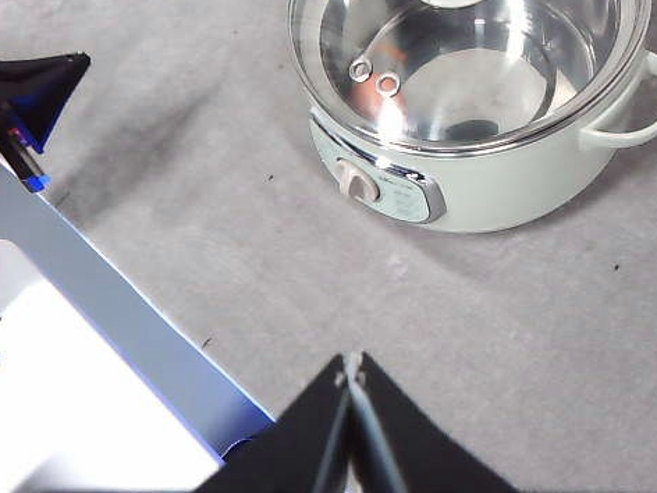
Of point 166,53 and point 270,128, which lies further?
point 166,53

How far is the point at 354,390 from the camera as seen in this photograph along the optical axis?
0.362 feet

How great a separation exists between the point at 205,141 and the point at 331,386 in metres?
0.525

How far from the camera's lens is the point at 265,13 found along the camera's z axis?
0.650 metres

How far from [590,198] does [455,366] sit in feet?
0.565

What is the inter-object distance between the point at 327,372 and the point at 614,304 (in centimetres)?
39.8

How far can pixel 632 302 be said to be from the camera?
452 mm

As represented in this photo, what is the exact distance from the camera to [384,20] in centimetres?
52.4

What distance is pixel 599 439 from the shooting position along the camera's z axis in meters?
0.423

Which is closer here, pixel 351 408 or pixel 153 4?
pixel 351 408

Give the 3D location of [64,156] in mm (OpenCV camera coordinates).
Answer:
(-262, -90, 639)

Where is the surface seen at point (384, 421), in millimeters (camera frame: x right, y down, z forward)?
(9, 27, 97)

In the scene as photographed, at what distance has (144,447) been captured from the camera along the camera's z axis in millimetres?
498

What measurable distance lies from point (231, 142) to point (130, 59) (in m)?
0.168

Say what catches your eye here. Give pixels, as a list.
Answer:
- round clear glass lid (508, 56)

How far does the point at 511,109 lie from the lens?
49.6 centimetres

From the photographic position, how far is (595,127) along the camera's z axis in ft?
1.264

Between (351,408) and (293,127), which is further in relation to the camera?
(293,127)
